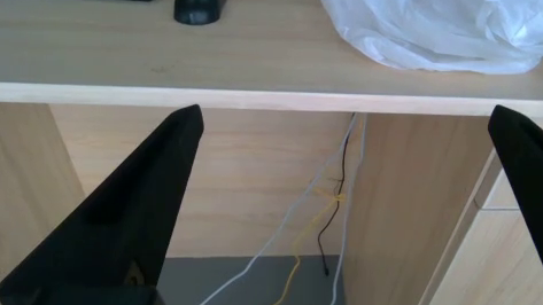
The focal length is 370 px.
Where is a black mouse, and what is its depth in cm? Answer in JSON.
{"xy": [199, 4], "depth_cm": 41.6}
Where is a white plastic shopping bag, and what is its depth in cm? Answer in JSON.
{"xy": [455, 0], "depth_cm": 29.2}
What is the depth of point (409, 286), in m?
0.621
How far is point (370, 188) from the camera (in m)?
0.844
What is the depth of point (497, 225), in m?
0.461
